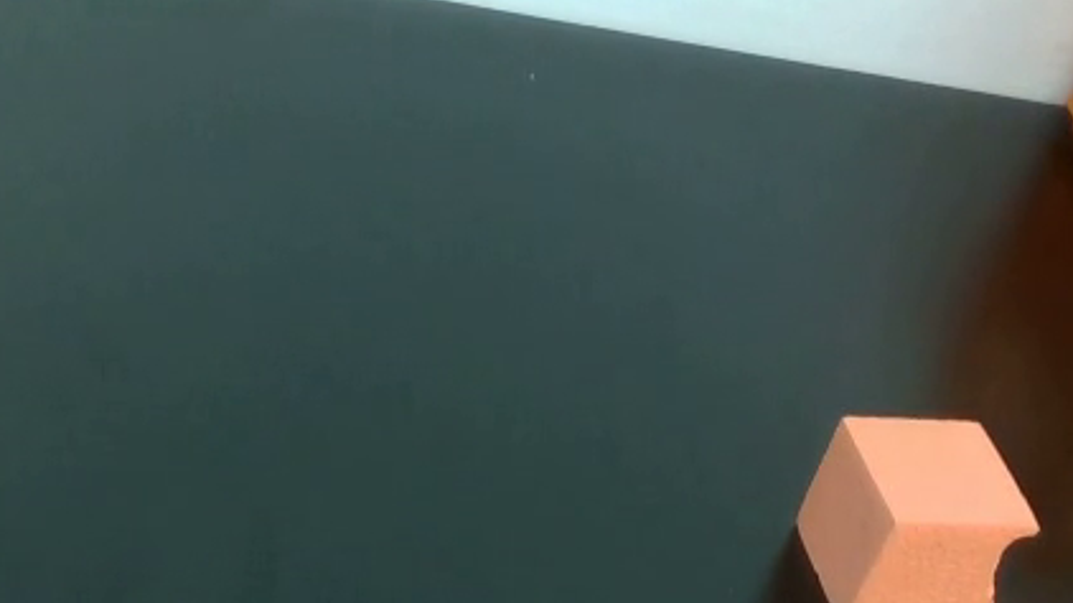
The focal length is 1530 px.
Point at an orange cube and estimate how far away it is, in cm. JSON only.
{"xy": [911, 525], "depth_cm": 36.5}
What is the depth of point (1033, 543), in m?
0.422
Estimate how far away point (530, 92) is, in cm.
57.2
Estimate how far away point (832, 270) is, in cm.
51.2
